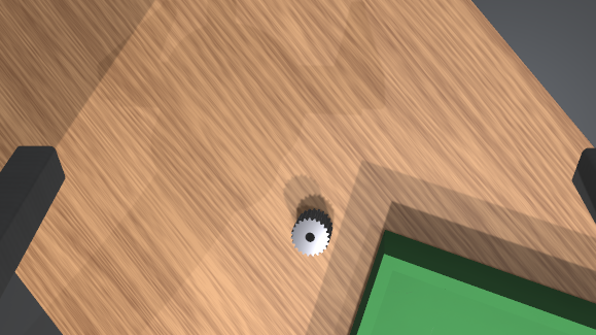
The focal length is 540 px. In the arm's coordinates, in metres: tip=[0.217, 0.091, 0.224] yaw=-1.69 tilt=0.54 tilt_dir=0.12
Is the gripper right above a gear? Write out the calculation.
Gear: at (312, 232)
Spot straight below the gripper: (369, 79)
Gap right in the image ≈ -0.034 m
Gap up in the image ≈ -0.095 m
Image right, in the arm's axes = (cos(yaw), sin(yaw)) = (cos(-1.69), sin(-1.69)) = (-0.119, -0.993)
Image up, in the arm's axes = (-sin(yaw), cos(yaw)) = (0.993, -0.119)
Move = gap right · image right + gap up · image up = -0.034 · (-0.119, -0.993) + (-0.095) · (0.993, -0.119) = (-0.090, 0.045) m
Goal = tip + move = (0.217, 0.091) + (-0.090, 0.045) = (0.127, 0.136) m
Length of the move = √((-0.090)² + 0.045²) = 0.101 m
Lined up (within 0.02 m)? 0.101 ≥ 0.02, so no
